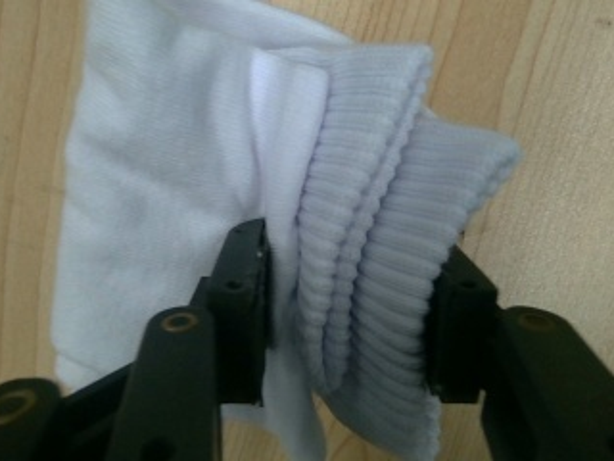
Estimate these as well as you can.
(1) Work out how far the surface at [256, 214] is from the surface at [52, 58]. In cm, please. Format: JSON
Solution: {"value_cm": 7.5}
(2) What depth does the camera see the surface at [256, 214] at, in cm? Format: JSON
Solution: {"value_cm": 9.9}
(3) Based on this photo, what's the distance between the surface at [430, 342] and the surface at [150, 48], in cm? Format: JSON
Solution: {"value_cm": 8.4}
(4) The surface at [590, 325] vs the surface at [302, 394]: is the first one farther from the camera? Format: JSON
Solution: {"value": true}
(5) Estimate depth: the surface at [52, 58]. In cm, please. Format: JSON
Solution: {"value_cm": 11.2}
